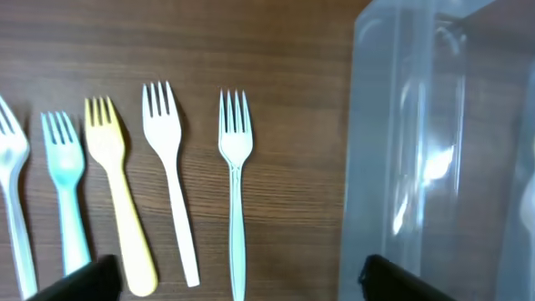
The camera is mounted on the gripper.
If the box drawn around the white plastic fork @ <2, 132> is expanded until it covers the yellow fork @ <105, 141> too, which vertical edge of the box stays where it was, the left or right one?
left
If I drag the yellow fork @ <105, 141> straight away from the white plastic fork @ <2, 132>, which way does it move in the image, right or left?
right
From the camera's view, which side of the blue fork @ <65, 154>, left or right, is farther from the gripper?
left
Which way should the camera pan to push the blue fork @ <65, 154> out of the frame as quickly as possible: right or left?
right
